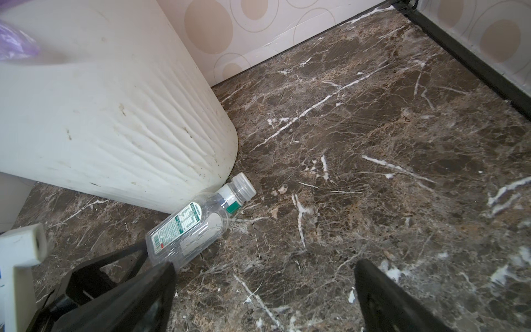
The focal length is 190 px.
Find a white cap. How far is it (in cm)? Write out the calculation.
Location: (240, 181)
Opposite edges: (236, 175), (251, 198)
Apparent span = sqrt((251 - 236)**2 + (198 - 175)**2) = 27 px
Real span ~ 4.2 cm
Distance from the camera = focal length * real span / apparent span = 190 * 4.2 / 27 = 29.6 cm
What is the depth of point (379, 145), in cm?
26.4
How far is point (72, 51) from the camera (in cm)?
13.1
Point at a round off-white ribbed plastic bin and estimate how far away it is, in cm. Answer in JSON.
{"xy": [117, 126], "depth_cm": 17.1}
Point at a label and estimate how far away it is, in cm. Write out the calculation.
Location: (187, 218)
Opposite edges: (153, 244), (200, 208)
Apparent span = sqrt((200 - 153)**2 + (244 - 208)**2) = 59 px
Real span ~ 7.8 cm
Distance from the camera = focal length * real span / apparent span = 190 * 7.8 / 59 = 25.1 cm
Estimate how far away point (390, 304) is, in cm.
6.9
